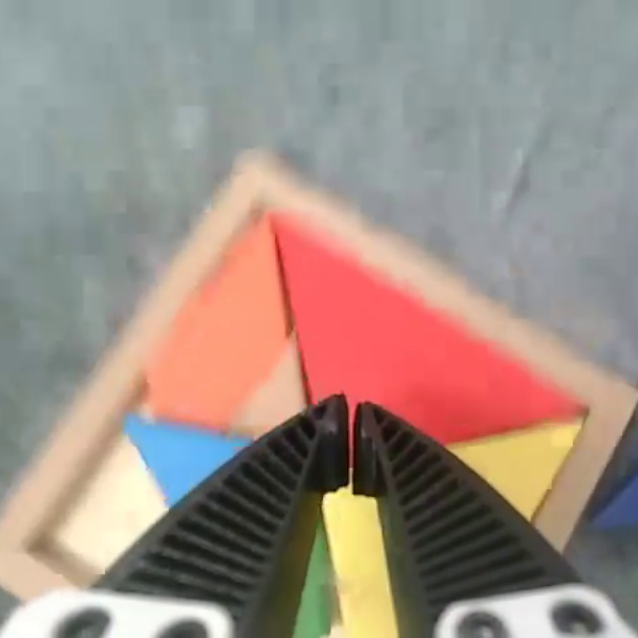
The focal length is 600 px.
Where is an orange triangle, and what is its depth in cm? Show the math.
Position in the image: (226, 342)
Opposite edges: (164, 418), (279, 273)
Apparent size = √((279 − 164)² + (418 − 273)²) = 185 px
Actual size ≈ 4.6 cm
Depth = focal length × actual size / apparent size = 600 × 4.6 / 185 = 14.9 cm
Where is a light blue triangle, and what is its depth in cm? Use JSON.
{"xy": [182, 455], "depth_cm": 14.4}
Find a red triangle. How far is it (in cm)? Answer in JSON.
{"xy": [374, 344], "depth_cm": 15.5}
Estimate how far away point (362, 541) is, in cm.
14.5
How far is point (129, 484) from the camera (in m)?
0.154
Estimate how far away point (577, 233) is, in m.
0.172
